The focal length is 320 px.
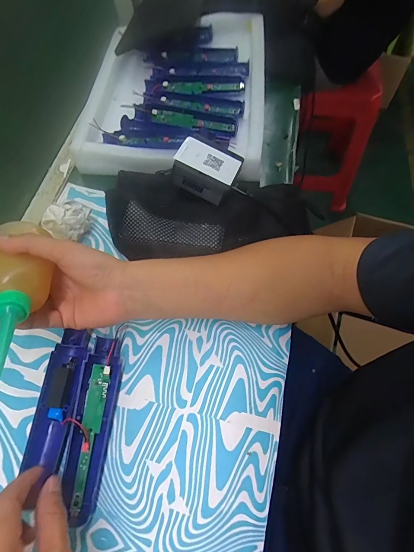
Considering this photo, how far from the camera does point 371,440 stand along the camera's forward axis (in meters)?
0.297

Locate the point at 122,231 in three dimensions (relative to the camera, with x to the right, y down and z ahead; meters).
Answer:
(-0.111, -0.058, 0.419)

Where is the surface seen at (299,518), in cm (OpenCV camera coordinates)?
(11.6, 30.4, 39.5)

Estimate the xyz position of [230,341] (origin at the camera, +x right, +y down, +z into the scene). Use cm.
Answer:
(2.8, 7.8, 38.0)

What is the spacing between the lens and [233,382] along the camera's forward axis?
0.359m

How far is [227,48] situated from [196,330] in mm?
511

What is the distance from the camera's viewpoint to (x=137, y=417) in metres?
0.347

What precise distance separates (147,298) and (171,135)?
0.900 ft

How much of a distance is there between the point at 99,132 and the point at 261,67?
0.296m

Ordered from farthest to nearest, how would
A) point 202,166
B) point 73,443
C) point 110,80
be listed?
1. point 110,80
2. point 202,166
3. point 73,443

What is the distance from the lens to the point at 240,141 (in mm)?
476

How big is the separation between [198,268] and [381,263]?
7.29 inches

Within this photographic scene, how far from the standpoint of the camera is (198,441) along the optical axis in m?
0.335

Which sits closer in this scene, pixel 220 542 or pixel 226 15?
pixel 220 542

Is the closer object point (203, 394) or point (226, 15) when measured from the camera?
point (203, 394)

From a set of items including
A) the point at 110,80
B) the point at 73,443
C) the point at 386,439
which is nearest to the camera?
the point at 386,439

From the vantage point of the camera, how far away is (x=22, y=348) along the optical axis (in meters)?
0.380

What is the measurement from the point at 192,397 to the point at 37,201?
37.6 cm

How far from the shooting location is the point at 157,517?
305 millimetres

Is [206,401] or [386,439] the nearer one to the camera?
[386,439]

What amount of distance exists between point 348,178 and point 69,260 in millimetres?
1236

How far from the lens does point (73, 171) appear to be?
50.4 cm

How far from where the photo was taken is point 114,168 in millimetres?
488
